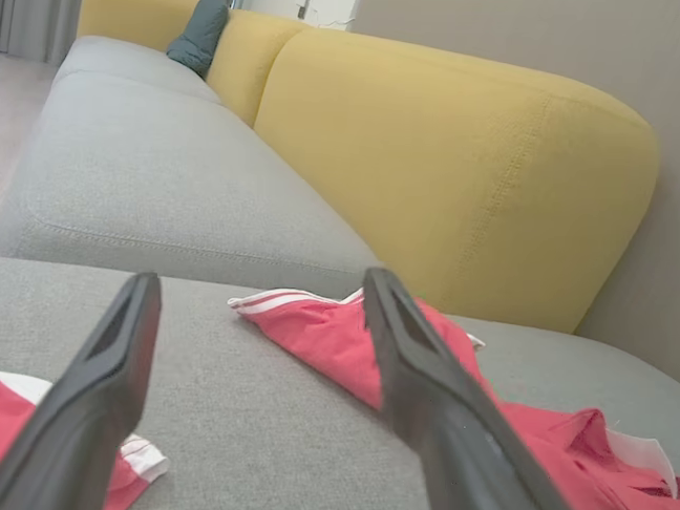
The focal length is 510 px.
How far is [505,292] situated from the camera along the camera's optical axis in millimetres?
804

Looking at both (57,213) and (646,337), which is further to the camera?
(646,337)

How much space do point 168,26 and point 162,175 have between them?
7.111 ft

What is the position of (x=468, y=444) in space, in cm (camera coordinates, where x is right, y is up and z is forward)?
(1.6, -2.5, 7.0)

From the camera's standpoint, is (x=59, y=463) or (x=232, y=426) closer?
(x=59, y=463)

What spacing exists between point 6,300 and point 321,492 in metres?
0.26

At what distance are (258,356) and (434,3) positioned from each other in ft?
4.50

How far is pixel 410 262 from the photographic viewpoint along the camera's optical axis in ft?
2.77

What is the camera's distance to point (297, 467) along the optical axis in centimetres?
30.1

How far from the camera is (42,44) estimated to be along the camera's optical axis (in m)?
3.08

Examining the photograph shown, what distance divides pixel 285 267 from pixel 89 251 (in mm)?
257

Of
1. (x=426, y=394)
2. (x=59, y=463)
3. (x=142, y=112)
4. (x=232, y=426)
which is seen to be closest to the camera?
(x=59, y=463)

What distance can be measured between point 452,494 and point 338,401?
1.032 feet

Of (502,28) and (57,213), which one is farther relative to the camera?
(502,28)

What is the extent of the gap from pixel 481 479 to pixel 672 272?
2.998 feet

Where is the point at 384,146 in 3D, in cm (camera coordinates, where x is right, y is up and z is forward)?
(7.9, 20.1, 96.6)

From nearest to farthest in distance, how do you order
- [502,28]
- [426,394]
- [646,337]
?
1. [426,394]
2. [646,337]
3. [502,28]

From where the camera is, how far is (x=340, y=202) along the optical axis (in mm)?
1074

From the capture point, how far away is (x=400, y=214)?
0.89 metres

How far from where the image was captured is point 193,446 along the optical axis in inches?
11.19

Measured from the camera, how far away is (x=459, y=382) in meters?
0.08

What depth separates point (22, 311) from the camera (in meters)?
0.34

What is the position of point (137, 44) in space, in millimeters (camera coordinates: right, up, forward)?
(-1045, 1100, 2510)
